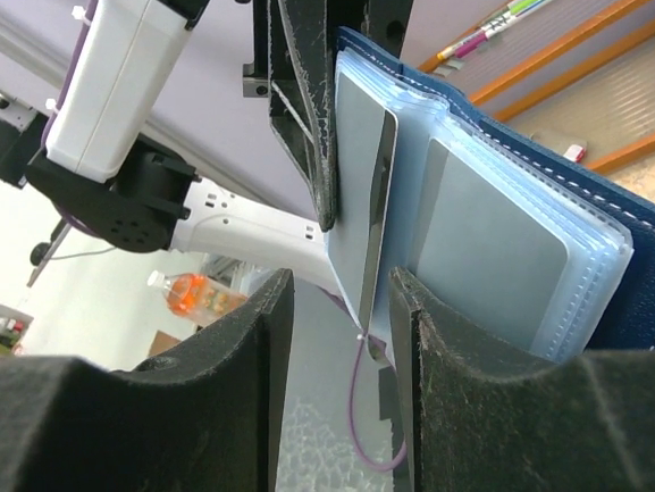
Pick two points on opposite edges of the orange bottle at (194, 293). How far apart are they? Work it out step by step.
True size ≈ 8.6 cm
Opposite edges: (183, 316), (204, 275)
Size in pixels = √((204 − 183)² + (316 − 275)²) = 46 px
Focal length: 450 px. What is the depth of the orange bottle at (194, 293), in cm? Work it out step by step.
Distance = focal length × true size / size in pixels = 450 × 8.6 / 46 = 84.1 cm
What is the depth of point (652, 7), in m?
0.52
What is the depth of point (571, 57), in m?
0.57
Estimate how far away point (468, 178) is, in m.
0.10
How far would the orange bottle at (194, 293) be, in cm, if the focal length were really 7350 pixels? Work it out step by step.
Distance = focal length × true size / size in pixels = 7350 × 8.6 / 46 = 1374.1 cm
